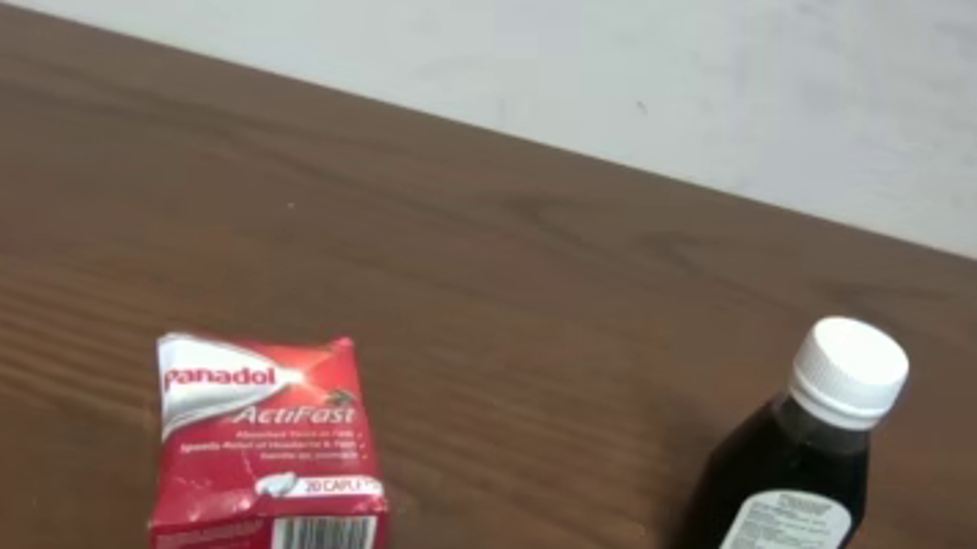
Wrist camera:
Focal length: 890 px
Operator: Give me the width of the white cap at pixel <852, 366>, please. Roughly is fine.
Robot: 3 cm
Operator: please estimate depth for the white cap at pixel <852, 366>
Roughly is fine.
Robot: 25 cm
